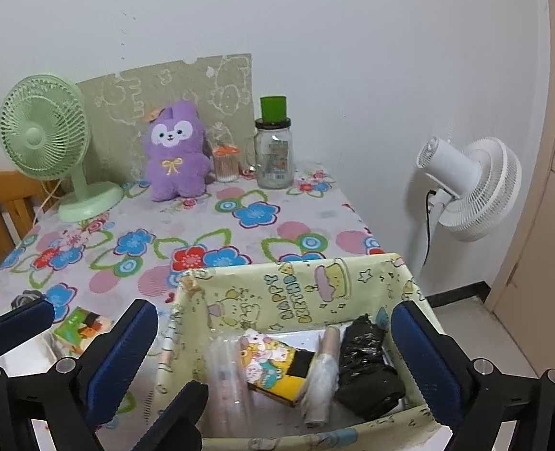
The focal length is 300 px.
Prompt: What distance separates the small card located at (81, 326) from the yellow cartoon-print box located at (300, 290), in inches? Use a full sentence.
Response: From the small card located at (81, 326) to the yellow cartoon-print box located at (300, 290) it is 9.9 in.

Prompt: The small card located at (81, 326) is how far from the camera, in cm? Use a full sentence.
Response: The range from the camera to the small card located at (81, 326) is 27.2 cm.

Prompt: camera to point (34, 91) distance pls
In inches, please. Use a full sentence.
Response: The range from the camera to point (34, 91) is 13.8 in.

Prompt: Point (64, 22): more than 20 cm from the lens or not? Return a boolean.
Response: True

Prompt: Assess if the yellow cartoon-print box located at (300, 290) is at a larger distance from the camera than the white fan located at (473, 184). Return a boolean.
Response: False

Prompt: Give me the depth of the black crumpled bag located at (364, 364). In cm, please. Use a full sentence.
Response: Relative to the camera, the black crumpled bag located at (364, 364) sits at a depth of 22.6 cm.

